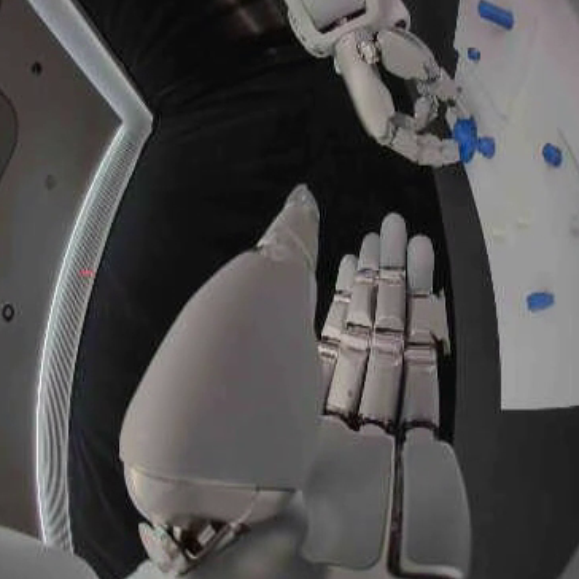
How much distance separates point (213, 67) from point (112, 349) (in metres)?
1.465

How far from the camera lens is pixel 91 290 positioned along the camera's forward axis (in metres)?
1.027

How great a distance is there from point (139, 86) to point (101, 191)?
2.221ft

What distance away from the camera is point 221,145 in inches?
39.60

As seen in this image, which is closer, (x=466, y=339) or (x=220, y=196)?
(x=466, y=339)

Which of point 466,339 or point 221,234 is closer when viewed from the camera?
point 466,339

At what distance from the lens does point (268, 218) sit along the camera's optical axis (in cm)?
79.9

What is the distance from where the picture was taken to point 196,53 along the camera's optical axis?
0.954m

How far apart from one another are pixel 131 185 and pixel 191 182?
0.670 m

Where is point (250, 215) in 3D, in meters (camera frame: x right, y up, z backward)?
(-0.154, 0.236, -0.832)

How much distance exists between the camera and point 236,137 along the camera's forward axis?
3.246ft

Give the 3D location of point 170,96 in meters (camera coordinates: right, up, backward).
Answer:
(-0.849, 1.124, -1.178)

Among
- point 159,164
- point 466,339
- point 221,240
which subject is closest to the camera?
point 466,339

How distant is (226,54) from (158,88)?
568mm

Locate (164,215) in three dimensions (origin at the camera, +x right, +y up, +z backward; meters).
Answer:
(-0.651, 0.310, -0.993)

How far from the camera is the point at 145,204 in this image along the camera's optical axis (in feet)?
3.538

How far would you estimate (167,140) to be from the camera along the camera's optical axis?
1204 mm

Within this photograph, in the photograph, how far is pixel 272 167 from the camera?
2.840ft

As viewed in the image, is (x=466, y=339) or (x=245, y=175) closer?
(x=466, y=339)

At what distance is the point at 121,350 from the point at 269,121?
1.170 metres

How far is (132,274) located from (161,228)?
253mm

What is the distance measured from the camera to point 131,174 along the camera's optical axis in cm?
124.9

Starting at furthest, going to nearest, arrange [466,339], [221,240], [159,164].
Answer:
[159,164], [221,240], [466,339]
